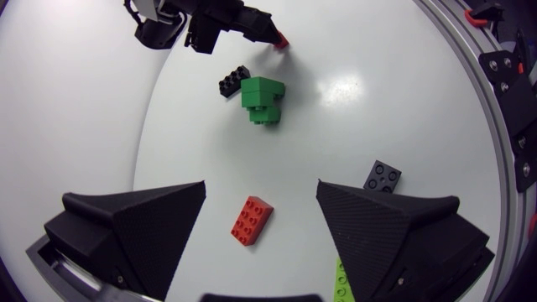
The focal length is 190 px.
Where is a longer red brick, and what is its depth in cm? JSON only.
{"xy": [252, 220], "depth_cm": 22.6}
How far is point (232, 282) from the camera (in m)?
0.23
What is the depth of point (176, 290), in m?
0.29
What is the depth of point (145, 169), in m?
0.51
